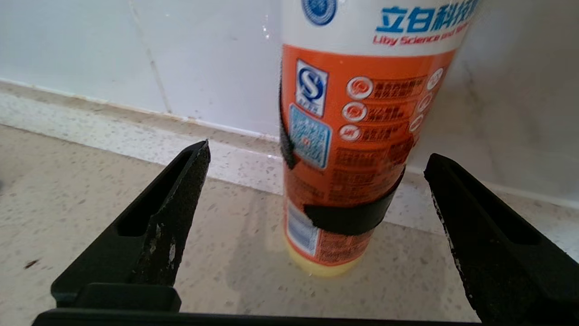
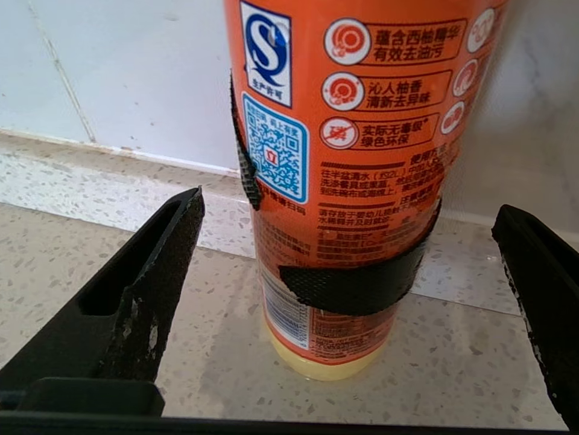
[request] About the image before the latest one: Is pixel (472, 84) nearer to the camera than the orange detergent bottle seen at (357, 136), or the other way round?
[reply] The orange detergent bottle seen at (357, 136).
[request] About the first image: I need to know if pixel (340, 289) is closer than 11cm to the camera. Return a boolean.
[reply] False
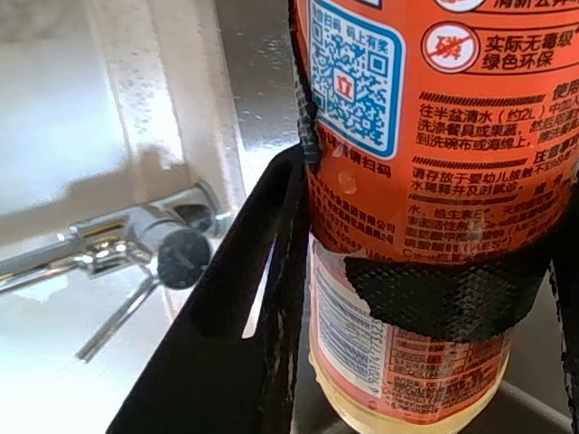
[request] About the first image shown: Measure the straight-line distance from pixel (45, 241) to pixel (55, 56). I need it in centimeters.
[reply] About 12.6cm.
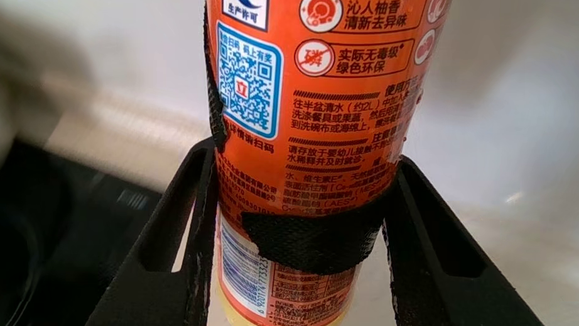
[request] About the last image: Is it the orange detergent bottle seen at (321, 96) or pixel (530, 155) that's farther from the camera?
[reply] Pixel (530, 155).
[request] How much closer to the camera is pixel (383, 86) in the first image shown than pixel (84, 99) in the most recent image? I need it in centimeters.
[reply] 37.4cm.
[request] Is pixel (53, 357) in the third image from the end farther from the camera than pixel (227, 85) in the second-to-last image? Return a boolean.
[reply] False
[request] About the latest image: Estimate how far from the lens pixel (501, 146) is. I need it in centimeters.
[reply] About 31.9cm.
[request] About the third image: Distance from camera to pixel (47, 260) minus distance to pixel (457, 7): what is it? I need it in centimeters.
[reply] About 38.4cm.
